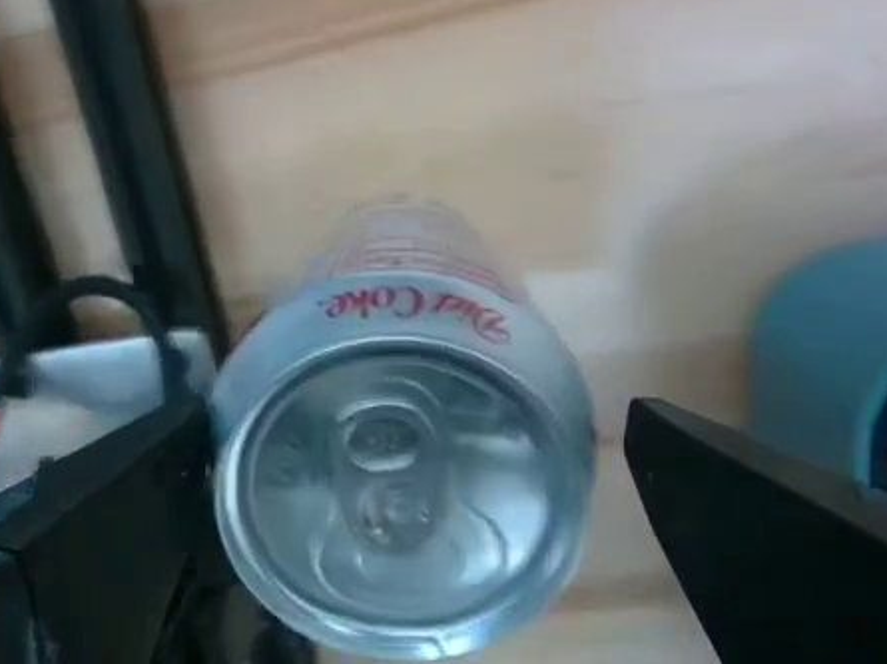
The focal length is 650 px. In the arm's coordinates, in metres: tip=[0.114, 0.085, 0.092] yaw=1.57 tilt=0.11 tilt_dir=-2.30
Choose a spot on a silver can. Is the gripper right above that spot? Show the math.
Silver can: at (397, 473)
Spot straight below the gripper: (421, 424)
Gap right in the picture ≈ -0.004 m
Gap up in the picture ≈ -0.003 m
Picture right, in the arm's axes = (cos(yaw), sin(yaw)) = (cos(1.57), sin(1.57)) = (0.001, 1.000)
Picture up, in the arm's axes = (-sin(yaw), cos(yaw)) = (-1.000, 0.001)
Move = gap right × picture right + gap up × picture up = -0.004 × (0.001, 1.000) + (-0.003) × (-1.000, 0.001) = (0.003, -0.004) m
Goal = tip + move = (0.114, 0.085) + (0.003, -0.004) = (0.117, 0.081) m
Length of the move = √(0.003² + (-0.004)²) = 0.005 m
Lined up (within 0.02 m)? 0.005 < 0.02, so yes
